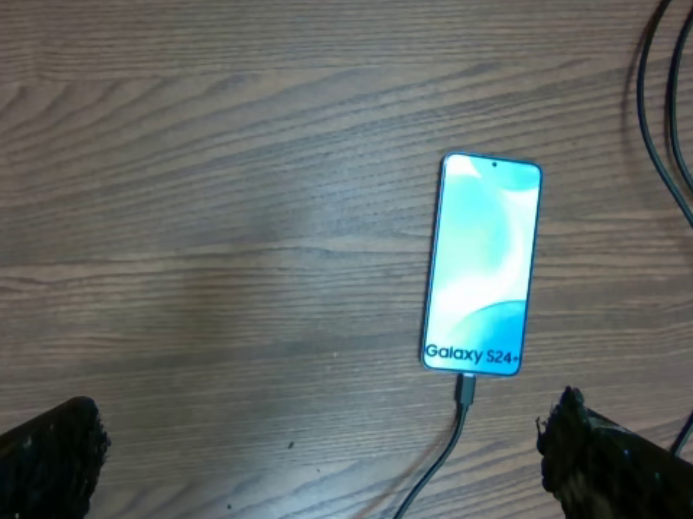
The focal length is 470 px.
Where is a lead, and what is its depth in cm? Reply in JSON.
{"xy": [460, 412], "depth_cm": 34.3}
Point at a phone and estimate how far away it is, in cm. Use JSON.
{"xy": [483, 265], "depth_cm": 34.1}
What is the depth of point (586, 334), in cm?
35.8
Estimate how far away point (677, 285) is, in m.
0.366
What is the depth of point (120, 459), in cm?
32.5
